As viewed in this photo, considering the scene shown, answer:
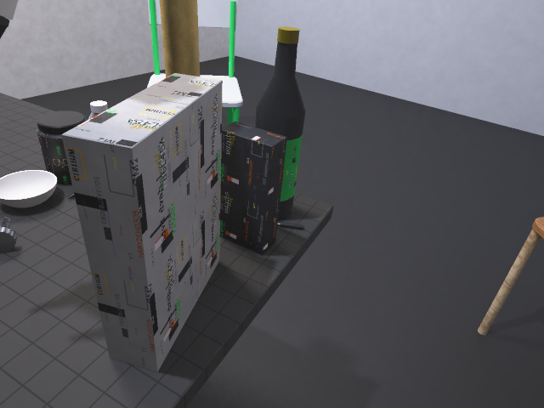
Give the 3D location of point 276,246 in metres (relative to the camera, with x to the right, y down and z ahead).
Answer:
(0.007, 0.068, 0.628)

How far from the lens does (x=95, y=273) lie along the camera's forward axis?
14.50 inches

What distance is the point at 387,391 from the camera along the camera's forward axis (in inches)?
45.60

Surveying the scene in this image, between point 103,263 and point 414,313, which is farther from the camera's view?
point 414,313

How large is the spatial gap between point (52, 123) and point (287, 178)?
415 mm

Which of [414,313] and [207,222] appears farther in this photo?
[414,313]

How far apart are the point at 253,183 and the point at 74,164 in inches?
10.88

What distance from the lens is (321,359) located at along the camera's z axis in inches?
48.39

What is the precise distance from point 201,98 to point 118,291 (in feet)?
0.671

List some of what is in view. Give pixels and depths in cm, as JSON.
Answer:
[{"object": "box", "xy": [251, 185], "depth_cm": 55.6}, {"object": "bowl", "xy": [25, 188], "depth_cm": 69.2}, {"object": "bolt", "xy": [1, 237], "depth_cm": 54.9}]

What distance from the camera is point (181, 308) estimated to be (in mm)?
463

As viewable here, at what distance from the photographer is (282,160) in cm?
55.1

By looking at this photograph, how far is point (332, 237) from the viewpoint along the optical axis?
5.772 feet

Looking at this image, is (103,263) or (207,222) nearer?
(103,263)

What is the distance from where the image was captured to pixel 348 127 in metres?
2.886

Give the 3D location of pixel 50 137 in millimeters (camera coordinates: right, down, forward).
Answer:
(-380, -114, 674)

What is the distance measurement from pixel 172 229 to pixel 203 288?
6.79 inches

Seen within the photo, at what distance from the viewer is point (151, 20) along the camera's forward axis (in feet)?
6.214
